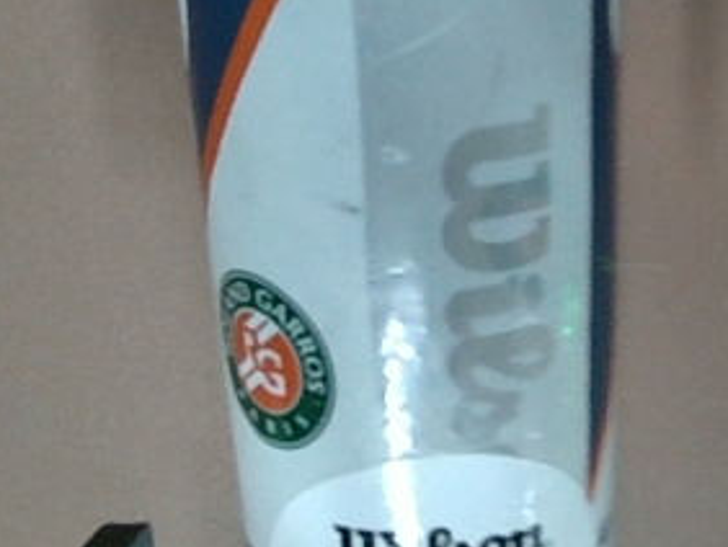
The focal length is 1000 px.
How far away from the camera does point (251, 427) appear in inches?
6.89

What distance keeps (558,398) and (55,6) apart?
130 millimetres

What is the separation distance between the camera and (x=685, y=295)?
226 millimetres

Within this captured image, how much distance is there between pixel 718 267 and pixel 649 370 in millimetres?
30

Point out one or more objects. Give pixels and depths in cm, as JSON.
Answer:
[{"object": "can", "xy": [414, 230], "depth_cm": 14.7}]

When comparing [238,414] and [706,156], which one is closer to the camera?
[238,414]

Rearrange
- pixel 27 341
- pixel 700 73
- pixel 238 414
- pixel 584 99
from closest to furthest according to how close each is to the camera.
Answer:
1. pixel 584 99
2. pixel 238 414
3. pixel 700 73
4. pixel 27 341

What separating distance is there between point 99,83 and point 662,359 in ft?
0.460

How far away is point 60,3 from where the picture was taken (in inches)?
8.31

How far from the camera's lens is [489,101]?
0.141 meters

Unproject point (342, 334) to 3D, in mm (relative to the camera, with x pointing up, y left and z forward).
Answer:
(-9, 3, 155)

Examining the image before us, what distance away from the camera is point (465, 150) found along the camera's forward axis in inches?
5.63

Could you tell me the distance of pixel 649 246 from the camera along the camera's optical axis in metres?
0.222

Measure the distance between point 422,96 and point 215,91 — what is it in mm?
33

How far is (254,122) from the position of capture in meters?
0.149

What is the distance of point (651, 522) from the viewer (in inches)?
9.83

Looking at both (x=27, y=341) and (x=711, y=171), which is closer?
(x=711, y=171)

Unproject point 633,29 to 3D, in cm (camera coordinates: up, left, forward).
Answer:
(5.2, -5.7, 20.4)
